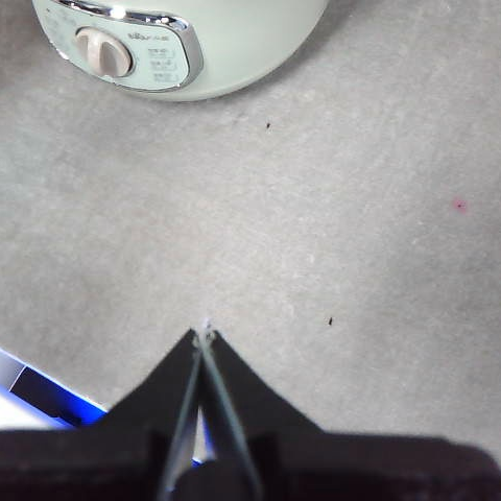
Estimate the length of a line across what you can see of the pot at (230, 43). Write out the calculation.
Real span ~ 18.3 cm
Opposite edges: (56, 51), (296, 51)
Span in the image = 296 - 56 = 240 px
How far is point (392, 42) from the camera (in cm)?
39.6
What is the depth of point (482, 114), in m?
0.373
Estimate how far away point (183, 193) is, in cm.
37.9
